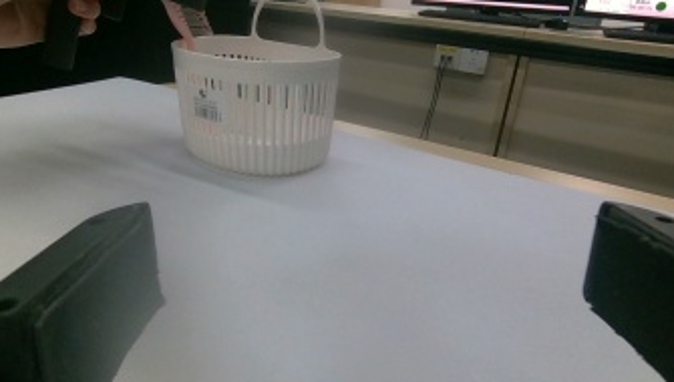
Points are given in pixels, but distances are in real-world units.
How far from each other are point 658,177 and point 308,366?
1.492m

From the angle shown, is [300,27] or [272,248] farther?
[300,27]

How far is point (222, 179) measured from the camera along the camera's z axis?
37.7cm

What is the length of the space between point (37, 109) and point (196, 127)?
10.76 inches

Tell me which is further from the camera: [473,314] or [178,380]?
[473,314]

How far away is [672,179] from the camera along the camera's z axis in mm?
1303

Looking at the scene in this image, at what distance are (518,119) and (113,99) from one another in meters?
1.265

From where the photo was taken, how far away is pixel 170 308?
23.1 centimetres

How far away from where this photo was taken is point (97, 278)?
0.210 ft

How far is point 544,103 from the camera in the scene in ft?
4.593

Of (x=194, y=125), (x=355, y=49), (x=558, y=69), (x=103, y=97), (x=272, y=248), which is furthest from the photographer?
(x=355, y=49)

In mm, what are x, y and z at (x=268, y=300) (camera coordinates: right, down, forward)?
(-38, 61, 243)

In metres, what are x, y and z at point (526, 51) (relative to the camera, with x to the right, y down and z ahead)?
(0.581, -0.431, 1.342)

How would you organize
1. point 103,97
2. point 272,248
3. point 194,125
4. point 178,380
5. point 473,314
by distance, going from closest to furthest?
point 178,380
point 473,314
point 272,248
point 194,125
point 103,97

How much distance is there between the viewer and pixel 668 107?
124.6 centimetres

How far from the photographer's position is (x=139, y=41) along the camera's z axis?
1020 millimetres

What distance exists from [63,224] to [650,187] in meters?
1.550

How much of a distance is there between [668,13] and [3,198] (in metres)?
1.794

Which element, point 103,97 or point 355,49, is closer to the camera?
point 103,97

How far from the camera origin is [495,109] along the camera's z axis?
146.7 centimetres

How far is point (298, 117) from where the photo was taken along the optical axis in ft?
1.218

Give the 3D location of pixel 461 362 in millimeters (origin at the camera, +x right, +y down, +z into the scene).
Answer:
(60, 83, 211)

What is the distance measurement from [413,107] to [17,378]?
1.589 metres
